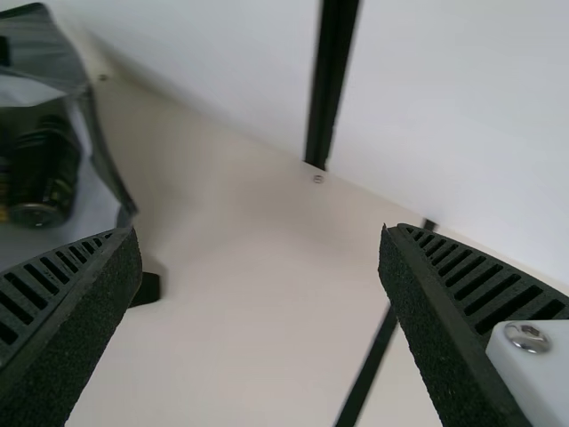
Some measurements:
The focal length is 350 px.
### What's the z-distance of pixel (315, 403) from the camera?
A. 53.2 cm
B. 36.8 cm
B.

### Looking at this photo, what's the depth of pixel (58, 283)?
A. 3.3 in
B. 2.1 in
A.

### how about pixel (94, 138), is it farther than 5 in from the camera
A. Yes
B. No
A.

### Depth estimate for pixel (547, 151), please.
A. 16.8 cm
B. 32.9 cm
B.

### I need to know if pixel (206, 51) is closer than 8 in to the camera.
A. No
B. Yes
A.

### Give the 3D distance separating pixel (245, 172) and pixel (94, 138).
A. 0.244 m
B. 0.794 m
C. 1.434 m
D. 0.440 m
A.

